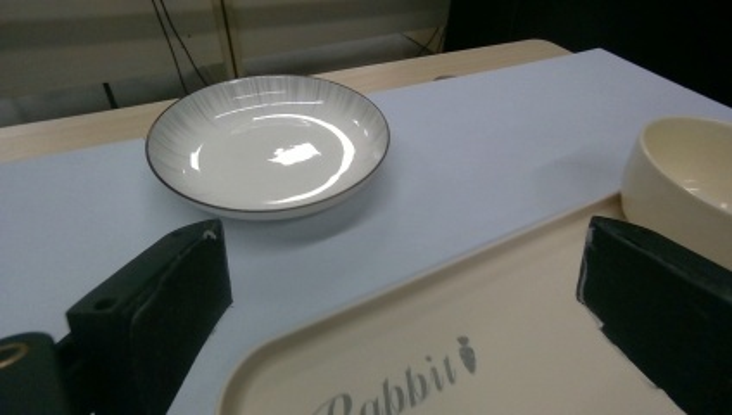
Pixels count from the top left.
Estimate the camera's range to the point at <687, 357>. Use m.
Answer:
The depth is 0.066 meters.
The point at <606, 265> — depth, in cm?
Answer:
8.1 centimeters from the camera.
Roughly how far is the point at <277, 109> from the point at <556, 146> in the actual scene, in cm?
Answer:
Around 26.4 centimeters.
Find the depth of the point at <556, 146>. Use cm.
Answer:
Somewhere near 35.4 centimeters.
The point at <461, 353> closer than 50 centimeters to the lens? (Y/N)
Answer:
Y
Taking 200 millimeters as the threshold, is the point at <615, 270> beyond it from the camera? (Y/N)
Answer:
N
